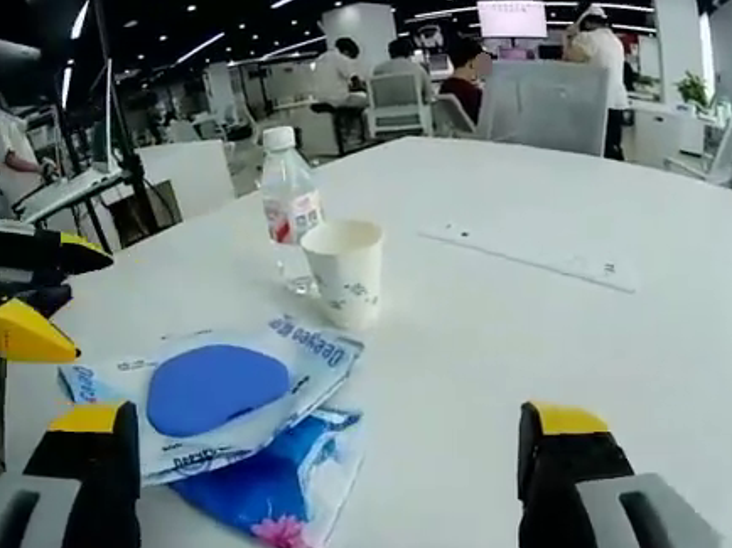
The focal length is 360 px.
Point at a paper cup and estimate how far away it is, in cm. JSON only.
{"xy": [355, 267], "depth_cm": 30.2}
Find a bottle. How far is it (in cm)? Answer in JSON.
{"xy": [287, 191], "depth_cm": 35.4}
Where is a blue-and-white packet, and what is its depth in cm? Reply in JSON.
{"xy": [317, 356], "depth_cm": 28.1}
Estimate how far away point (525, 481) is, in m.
0.062
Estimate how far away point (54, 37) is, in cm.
301.3
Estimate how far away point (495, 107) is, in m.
1.010
